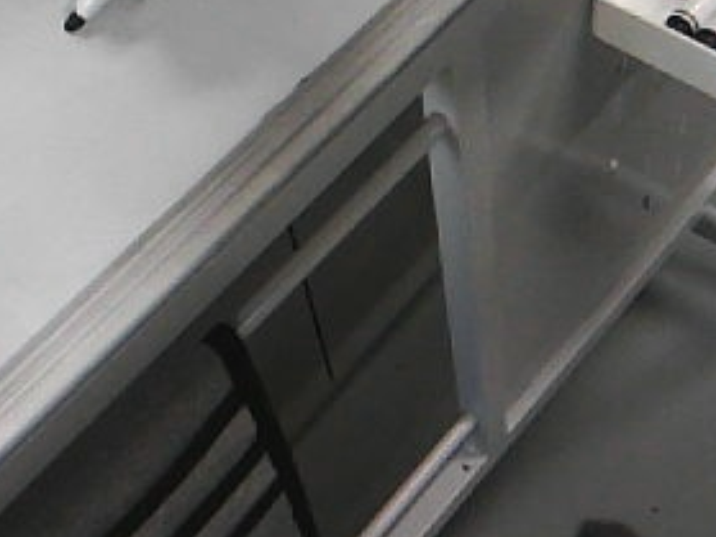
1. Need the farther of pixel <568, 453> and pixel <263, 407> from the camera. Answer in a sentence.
Checking pixel <568, 453> against pixel <263, 407>, the farther from the camera turns out to be pixel <568, 453>.
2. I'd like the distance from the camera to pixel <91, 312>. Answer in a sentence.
In this image, the depth of pixel <91, 312> is roughly 364 millimetres.
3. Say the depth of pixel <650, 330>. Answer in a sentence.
In this image, the depth of pixel <650, 330> is roughly 1319 millimetres.
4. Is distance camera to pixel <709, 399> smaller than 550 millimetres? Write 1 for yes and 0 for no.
0
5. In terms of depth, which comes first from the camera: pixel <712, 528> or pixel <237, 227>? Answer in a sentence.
Of pixel <712, 528> and pixel <237, 227>, nearest the camera position is pixel <237, 227>.
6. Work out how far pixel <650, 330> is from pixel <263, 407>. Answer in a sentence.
Pixel <650, 330> and pixel <263, 407> sit about 867 millimetres from each other.
